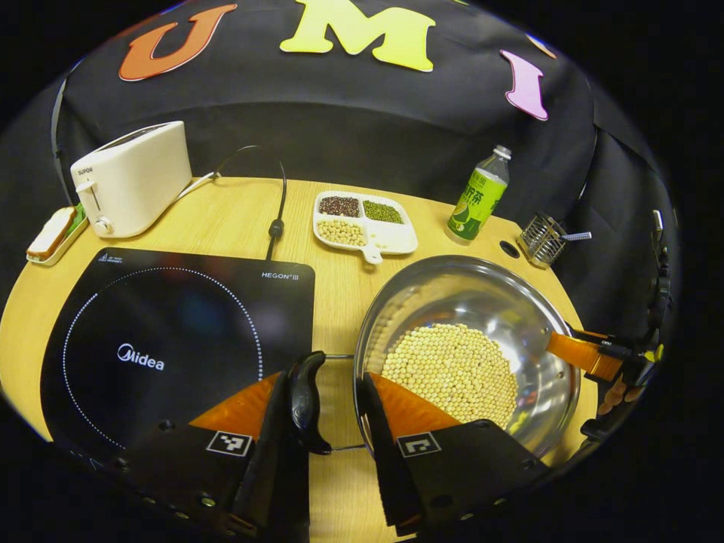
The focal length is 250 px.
Given the steel pot seen at [455, 274] and the black induction cooktop seen at [167, 332], return the one farther from the camera.

The steel pot

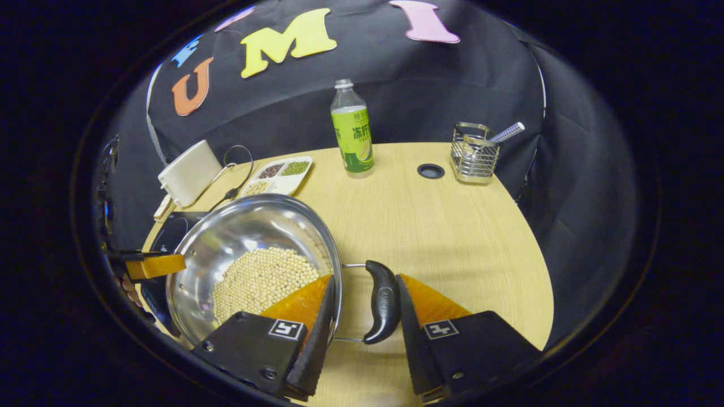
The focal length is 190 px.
Given the steel pot seen at [254, 226] and the green bottle seen at [352, 133], return the one farther from the camera.

The green bottle

